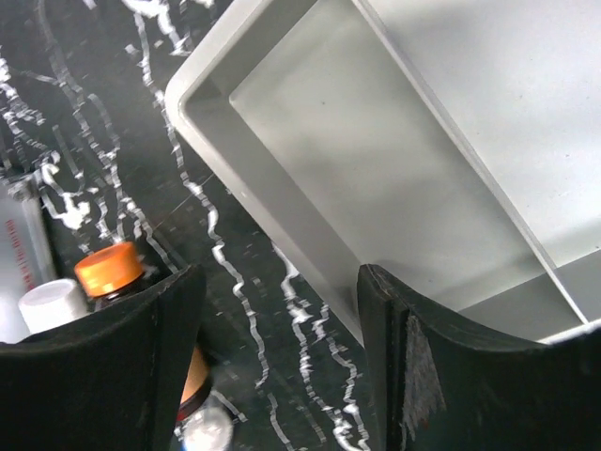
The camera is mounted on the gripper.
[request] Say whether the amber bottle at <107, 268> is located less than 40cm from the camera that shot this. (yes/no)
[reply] yes
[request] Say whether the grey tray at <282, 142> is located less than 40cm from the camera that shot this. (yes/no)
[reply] yes
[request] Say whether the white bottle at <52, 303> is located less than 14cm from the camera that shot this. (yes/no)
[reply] no
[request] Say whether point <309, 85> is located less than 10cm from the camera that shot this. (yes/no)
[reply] no
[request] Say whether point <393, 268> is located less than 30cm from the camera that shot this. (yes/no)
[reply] yes
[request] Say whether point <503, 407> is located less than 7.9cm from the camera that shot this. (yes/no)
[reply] yes
